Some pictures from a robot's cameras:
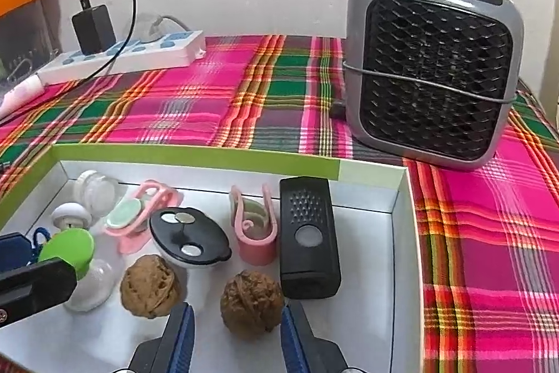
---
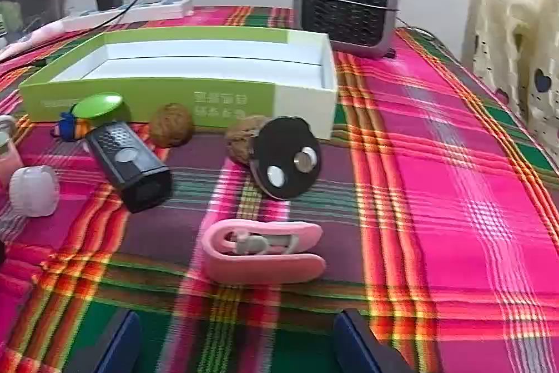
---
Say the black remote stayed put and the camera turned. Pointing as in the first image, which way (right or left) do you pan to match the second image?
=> right
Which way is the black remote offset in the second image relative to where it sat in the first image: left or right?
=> left
